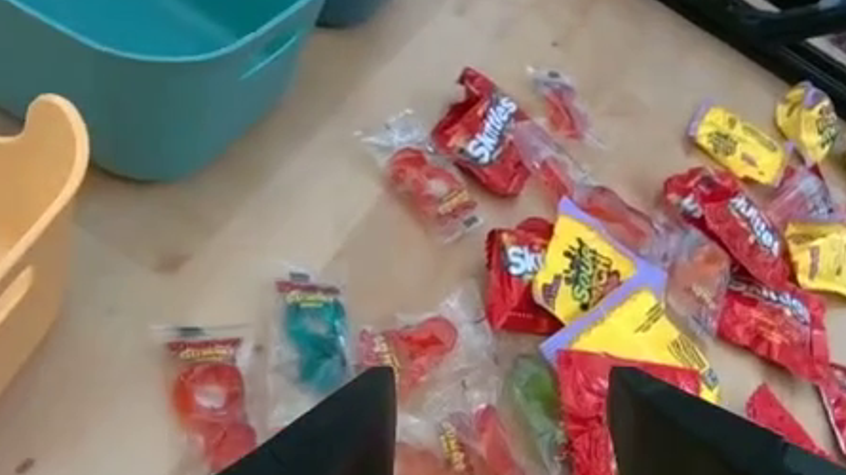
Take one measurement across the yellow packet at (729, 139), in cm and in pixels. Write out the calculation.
Real span ≈ 8.0 cm
Edge pixels: (694, 117), (782, 174)
Span in the image = √((782 - 694)² + (174 - 117)²) = 105 px
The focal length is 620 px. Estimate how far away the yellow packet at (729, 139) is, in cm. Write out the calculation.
Distance from the camera = focal length × real span / span in the image = 620 × 8.0 / 105 = 47.2 cm
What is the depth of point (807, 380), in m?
0.358
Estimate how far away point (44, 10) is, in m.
0.293
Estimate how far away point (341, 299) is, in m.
0.269
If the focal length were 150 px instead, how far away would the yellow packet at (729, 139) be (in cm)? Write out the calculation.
Distance from the camera = focal length × real span / span in the image = 150 × 8.0 / 105 = 11.4 cm
